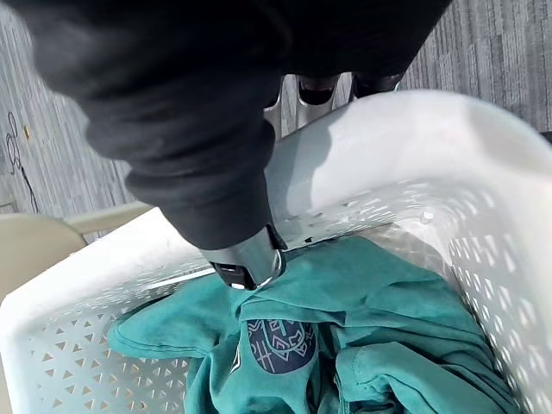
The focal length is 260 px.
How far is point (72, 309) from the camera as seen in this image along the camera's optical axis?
0.151m

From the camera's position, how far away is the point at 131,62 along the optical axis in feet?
0.136

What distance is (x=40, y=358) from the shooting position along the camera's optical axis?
0.515 ft

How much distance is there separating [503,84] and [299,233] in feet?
2.039

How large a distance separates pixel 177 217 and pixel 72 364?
180 millimetres

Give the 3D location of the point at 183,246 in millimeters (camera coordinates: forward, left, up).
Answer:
(98, 33, -11)

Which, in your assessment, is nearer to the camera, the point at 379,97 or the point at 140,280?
the point at 379,97

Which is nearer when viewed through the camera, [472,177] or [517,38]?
[472,177]

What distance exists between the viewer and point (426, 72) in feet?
1.766

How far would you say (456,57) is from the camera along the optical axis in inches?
20.03

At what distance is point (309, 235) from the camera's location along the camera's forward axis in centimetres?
12.0

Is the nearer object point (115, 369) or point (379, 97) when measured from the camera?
point (379, 97)

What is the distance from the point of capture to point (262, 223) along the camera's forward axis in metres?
0.077

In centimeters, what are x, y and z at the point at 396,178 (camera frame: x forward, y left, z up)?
(7.9, -3.8, 1.2)

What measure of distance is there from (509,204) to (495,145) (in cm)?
1.9

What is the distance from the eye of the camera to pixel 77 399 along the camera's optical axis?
0.169 meters

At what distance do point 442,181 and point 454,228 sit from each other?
0.163 feet
